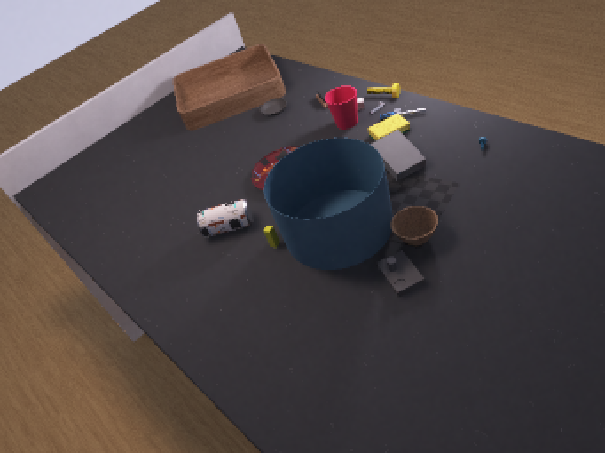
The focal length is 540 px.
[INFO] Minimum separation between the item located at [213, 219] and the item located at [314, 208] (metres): 0.086
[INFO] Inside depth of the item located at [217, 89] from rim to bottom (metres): 0.060
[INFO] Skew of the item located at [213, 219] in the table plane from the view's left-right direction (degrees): 5
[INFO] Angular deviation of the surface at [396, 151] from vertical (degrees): 77
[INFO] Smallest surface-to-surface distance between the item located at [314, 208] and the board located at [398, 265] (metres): 0.033
